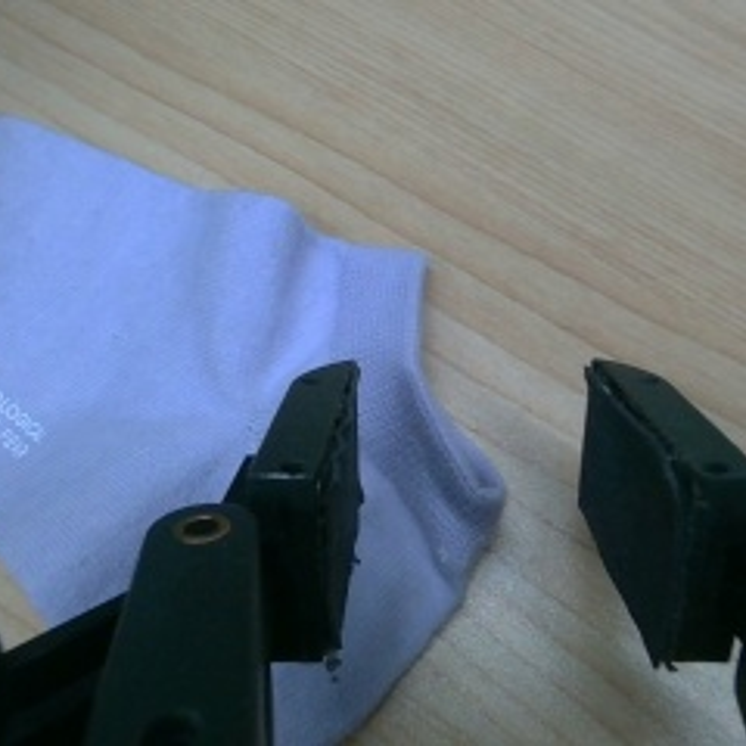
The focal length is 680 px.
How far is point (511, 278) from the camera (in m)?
0.14
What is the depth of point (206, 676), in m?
0.05
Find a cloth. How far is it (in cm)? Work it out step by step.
Position in the image: (48, 318)
Edges: (16, 577), (213, 193)
Apparent size = √((213 − 16)² + (577 − 193)²) = 432 px
Real size ≈ 8.2 cm
Depth = focal length × real size / apparent size = 680 × 8.2 / 432 = 12.9 cm
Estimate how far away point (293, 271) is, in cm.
13.1
